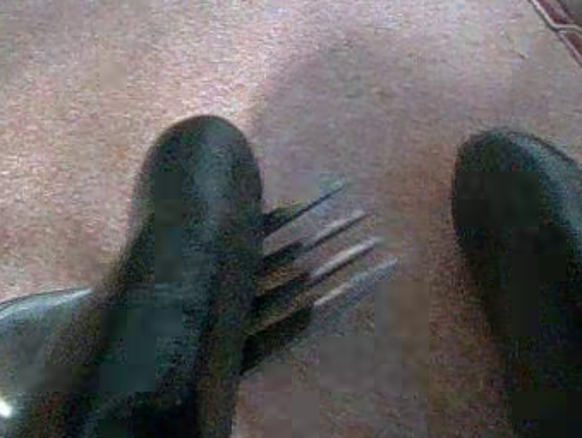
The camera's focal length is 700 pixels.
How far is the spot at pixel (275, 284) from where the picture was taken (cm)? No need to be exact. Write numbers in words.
Eleven centimetres.
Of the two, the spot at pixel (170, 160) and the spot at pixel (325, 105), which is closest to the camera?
The spot at pixel (170, 160).
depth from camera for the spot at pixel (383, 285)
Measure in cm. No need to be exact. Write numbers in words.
Eleven centimetres.
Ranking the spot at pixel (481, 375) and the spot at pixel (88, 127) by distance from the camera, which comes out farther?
The spot at pixel (88, 127).
